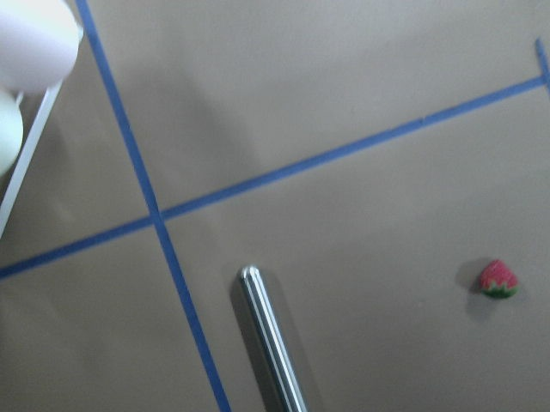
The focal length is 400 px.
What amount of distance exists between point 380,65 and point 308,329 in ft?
0.849

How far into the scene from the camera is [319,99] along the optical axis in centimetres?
37.9

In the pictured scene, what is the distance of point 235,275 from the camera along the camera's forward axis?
0.369 m

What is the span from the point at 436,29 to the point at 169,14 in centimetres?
25.5

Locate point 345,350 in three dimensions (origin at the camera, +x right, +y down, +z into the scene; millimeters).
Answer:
(65, 133, 372)

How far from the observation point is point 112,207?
36.5 cm

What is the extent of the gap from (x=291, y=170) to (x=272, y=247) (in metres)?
0.075

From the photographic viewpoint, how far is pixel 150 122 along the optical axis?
0.369 metres

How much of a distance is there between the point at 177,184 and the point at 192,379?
0.179 metres

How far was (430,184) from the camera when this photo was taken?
382 mm

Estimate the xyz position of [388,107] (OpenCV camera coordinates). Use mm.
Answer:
(108, -96, 382)

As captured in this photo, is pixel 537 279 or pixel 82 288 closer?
pixel 82 288

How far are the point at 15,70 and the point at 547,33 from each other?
468 millimetres

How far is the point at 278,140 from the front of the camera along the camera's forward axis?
375mm

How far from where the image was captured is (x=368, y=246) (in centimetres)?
37.7

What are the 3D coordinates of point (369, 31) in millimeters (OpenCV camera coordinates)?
(91, -170, 383)

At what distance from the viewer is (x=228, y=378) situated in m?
0.366

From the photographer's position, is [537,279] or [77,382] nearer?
[77,382]

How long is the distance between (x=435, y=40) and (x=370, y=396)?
345mm

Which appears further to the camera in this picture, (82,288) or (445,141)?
(445,141)

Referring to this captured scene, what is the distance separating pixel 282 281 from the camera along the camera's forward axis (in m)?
0.371
